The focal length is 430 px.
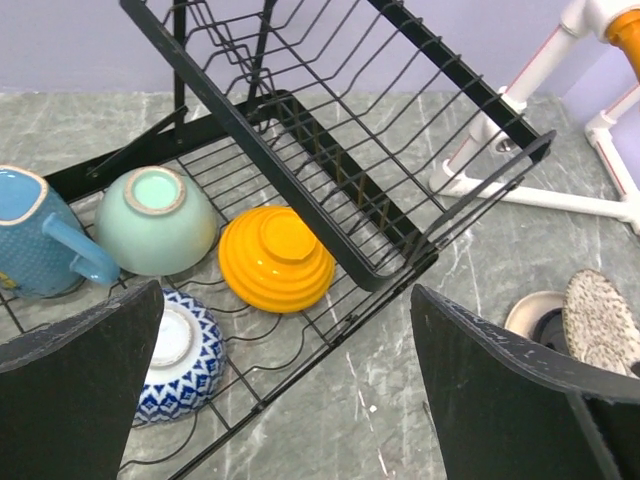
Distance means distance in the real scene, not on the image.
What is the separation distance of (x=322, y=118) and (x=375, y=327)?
316 mm

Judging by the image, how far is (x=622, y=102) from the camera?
749 millimetres

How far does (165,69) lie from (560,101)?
73.0 cm

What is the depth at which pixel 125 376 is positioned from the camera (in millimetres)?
116

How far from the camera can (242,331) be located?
43.9 cm

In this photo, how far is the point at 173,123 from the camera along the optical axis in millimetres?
443

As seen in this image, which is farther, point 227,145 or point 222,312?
point 227,145

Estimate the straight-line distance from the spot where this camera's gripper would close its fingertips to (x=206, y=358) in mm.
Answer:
234

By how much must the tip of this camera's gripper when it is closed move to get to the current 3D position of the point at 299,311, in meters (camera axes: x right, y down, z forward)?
(-0.009, 0.055, 0.293)

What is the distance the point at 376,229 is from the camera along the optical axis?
21.88 inches

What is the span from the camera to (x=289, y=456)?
0.397 meters

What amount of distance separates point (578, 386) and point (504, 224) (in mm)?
611

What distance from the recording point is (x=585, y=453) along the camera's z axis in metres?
0.060

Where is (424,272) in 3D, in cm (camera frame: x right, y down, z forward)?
(13.1, 4.1, 55.0)

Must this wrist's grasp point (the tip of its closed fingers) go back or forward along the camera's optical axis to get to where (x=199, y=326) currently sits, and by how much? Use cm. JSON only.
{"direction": "forward", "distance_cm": 20.9}

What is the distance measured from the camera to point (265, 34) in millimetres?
425

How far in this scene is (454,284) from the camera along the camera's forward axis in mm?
553

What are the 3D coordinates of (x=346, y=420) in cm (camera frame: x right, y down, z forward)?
(2.6, 17.9, 42.8)

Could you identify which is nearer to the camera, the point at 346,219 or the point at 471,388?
the point at 471,388

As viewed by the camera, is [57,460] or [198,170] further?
[198,170]

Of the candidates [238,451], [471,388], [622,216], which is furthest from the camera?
[622,216]

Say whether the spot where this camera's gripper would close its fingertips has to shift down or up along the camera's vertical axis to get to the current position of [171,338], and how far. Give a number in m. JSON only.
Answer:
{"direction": "down", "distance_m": 0.060}

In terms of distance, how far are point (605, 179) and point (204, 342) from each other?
29.26 inches

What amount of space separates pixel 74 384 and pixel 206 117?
425mm

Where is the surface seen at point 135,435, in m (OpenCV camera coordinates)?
(-0.159, 0.168, 0.362)

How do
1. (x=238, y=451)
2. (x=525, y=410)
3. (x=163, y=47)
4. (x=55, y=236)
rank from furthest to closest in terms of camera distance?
(x=238, y=451)
(x=55, y=236)
(x=163, y=47)
(x=525, y=410)

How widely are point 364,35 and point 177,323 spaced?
17.69 inches
